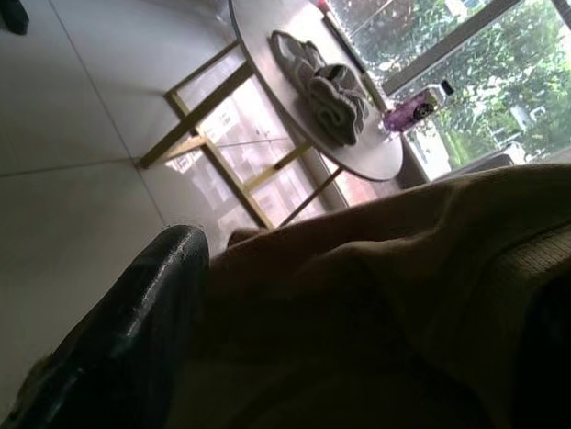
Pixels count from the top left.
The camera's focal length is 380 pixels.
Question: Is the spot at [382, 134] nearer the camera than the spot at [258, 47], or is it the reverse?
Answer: The spot at [258, 47].

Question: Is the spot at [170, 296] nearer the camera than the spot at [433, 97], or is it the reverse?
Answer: The spot at [170, 296].

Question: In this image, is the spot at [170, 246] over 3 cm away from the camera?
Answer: Yes.

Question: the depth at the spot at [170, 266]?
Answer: 7.7 cm.

